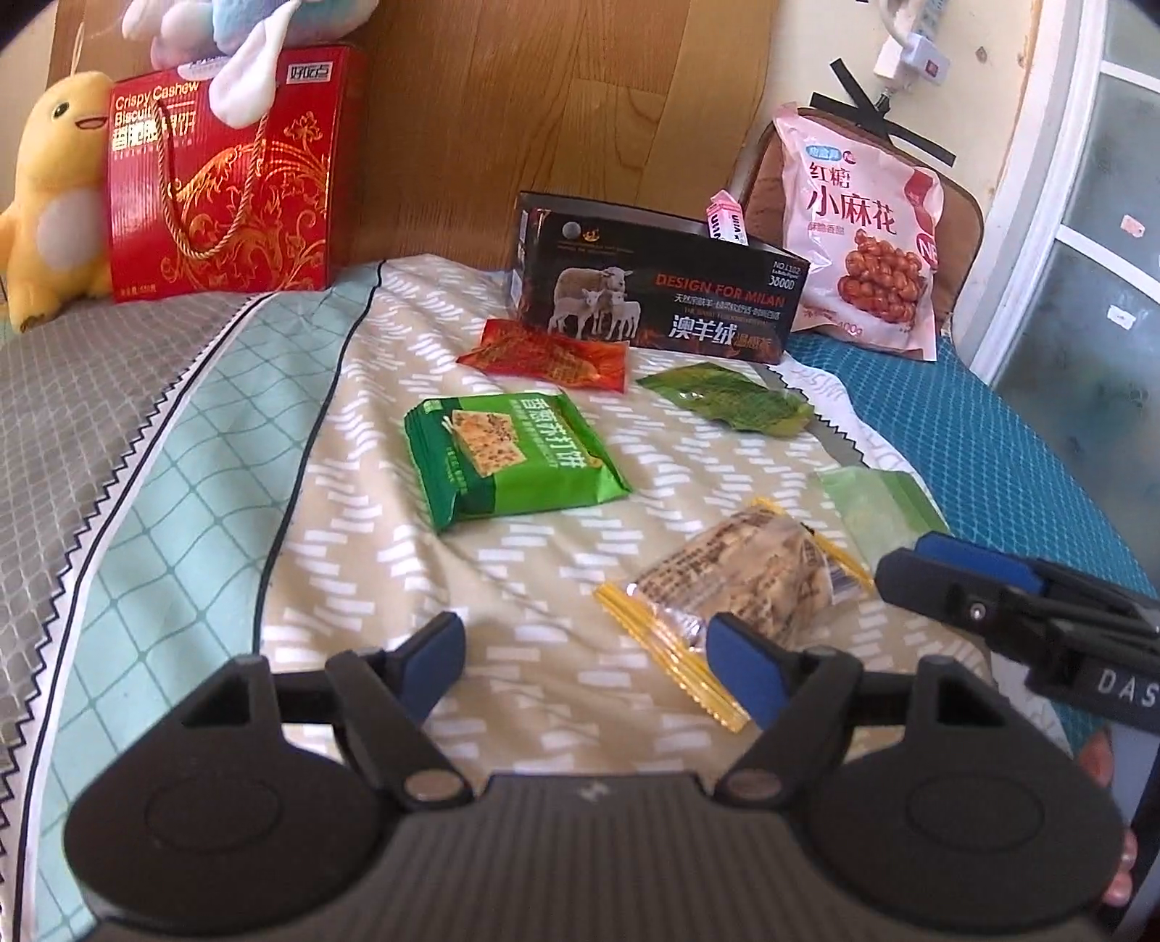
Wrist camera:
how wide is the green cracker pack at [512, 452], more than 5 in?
no
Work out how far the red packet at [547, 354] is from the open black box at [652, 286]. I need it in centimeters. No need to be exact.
approx. 9 cm
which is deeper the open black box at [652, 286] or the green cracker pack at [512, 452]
the open black box
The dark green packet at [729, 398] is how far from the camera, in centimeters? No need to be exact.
approx. 29 cm
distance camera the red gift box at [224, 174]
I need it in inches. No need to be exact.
approx. 11 in
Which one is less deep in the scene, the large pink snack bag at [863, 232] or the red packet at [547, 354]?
the red packet
